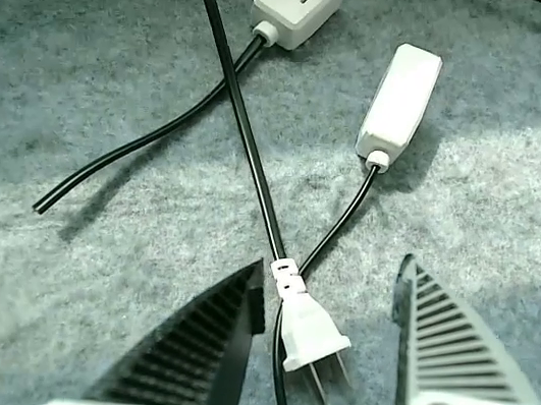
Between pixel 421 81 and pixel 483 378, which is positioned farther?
pixel 421 81

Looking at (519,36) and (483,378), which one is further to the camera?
(519,36)

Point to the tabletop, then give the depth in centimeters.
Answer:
(89, 87), 20.4 centimeters

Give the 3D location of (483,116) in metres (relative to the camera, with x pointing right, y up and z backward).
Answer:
(0.110, 0.044, -0.233)

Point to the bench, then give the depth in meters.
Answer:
(89, 269), 0.170 meters

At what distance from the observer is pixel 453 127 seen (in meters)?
0.226

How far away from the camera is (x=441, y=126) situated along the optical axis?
0.740 feet

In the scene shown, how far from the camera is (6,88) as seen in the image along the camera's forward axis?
0.197 m

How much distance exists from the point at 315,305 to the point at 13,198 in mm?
119

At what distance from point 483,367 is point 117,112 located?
171mm

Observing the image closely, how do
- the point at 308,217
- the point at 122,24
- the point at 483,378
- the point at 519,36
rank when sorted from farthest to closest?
the point at 519,36, the point at 122,24, the point at 308,217, the point at 483,378

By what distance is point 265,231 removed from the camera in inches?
7.36

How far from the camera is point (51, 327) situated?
160 millimetres

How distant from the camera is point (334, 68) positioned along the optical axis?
0.232 meters

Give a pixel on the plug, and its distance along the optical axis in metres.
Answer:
(309, 337), 0.152 metres

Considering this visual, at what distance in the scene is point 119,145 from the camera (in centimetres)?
19.4

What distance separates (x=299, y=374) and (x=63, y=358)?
80 millimetres

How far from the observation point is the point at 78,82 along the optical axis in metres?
0.204

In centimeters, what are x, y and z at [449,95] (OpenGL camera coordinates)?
(9.3, 5.6, -23.6)
